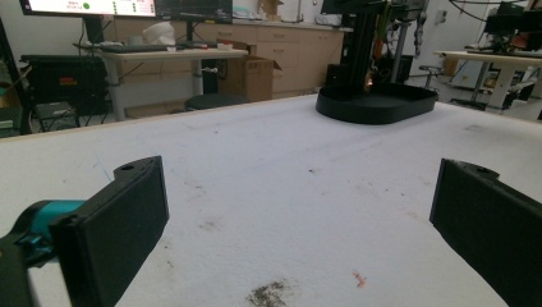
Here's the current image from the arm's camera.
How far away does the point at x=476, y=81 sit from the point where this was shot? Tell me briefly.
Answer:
10.9 ft, roughly.
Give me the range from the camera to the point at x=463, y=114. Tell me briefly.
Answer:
Approximately 1.8 ft.
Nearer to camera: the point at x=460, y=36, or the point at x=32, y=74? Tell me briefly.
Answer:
The point at x=32, y=74, I think.
